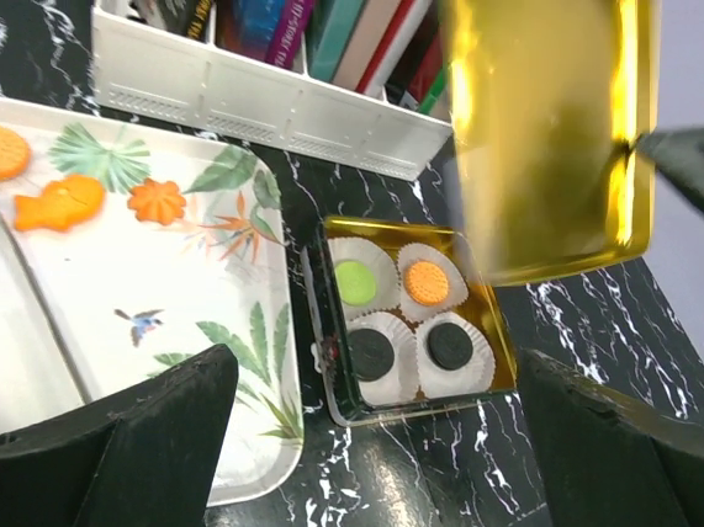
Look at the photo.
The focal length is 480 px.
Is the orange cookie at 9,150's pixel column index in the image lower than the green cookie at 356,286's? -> yes
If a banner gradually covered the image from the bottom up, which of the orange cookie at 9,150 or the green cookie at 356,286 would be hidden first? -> the green cookie
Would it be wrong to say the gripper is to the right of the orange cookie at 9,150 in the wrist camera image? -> no
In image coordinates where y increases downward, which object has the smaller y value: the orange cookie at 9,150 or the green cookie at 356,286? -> the orange cookie
